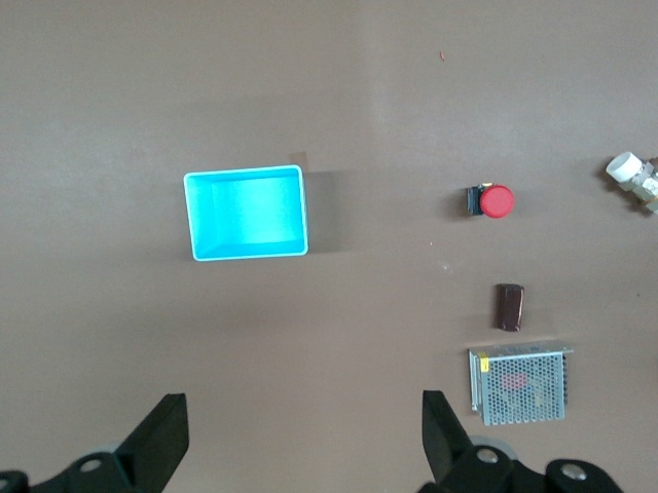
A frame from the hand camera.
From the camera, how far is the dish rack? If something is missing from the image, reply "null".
null

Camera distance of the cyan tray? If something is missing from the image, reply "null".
Approximately 55.6 centimeters.

